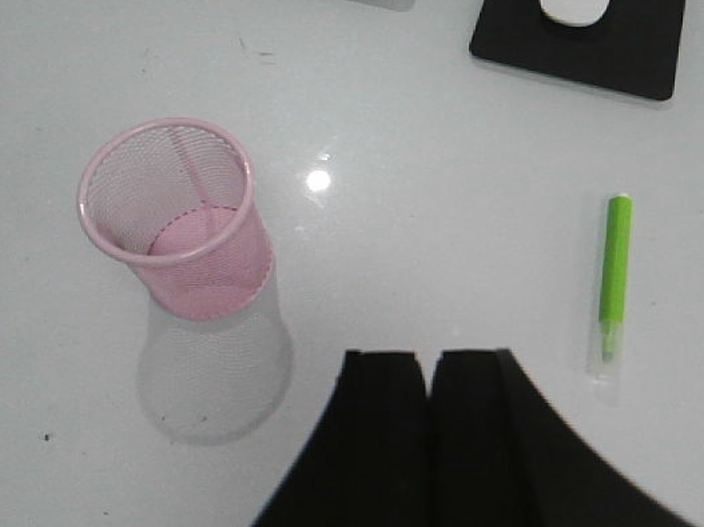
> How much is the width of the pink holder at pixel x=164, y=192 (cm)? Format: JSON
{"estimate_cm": 8.3}
